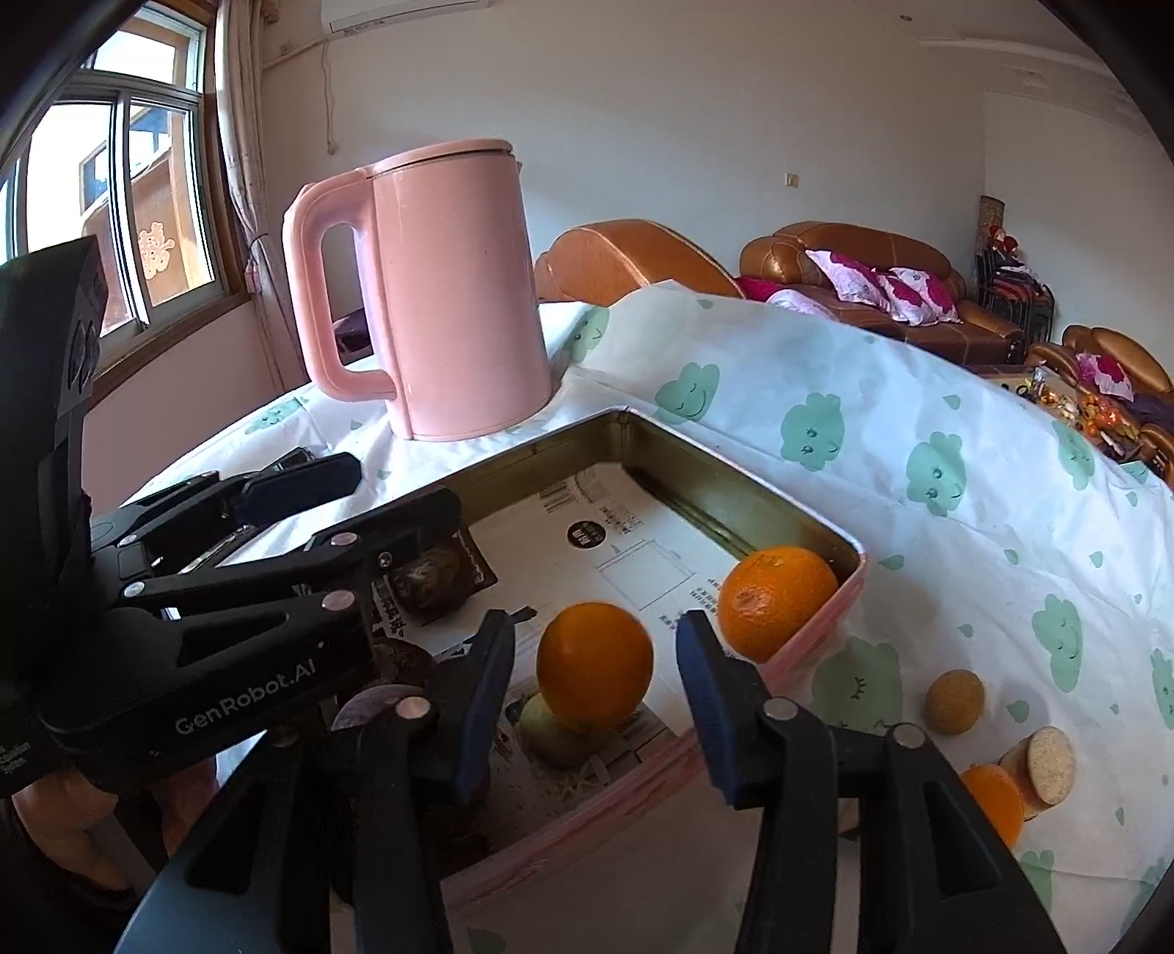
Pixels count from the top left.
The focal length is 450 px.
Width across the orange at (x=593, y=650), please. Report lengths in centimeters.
3.3 centimeters or so.
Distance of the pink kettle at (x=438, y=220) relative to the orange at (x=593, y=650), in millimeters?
Around 268 millimeters.
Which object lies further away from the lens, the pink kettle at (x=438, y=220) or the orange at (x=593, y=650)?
the pink kettle
